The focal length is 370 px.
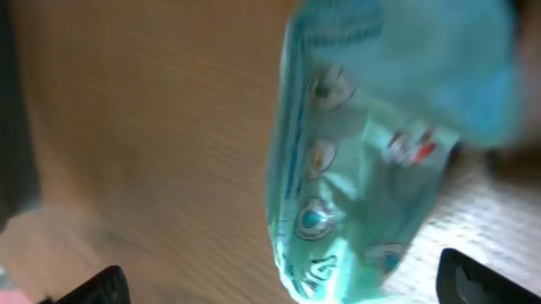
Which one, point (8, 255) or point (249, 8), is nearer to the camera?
point (249, 8)

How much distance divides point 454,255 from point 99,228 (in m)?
0.27

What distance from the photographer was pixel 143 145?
0.703 feet

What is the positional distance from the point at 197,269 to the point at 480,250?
6.15 inches

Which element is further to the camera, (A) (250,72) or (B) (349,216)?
(A) (250,72)

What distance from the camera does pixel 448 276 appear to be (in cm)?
8.5

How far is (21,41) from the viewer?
0.27m

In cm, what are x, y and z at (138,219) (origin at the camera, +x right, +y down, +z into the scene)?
(-8.8, 4.5, 24.5)

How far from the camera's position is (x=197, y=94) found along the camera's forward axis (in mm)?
174

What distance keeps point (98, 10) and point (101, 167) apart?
0.343 feet

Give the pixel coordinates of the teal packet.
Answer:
(365,157)

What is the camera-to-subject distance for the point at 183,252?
22.3cm

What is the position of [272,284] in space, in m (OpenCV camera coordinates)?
(0.001, 0.066, 0.183)

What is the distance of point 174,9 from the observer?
16.6 cm

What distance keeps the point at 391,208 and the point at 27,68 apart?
0.29 meters

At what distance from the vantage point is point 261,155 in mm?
161

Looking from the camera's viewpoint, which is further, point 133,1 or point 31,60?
point 31,60

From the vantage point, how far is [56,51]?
9.59 inches
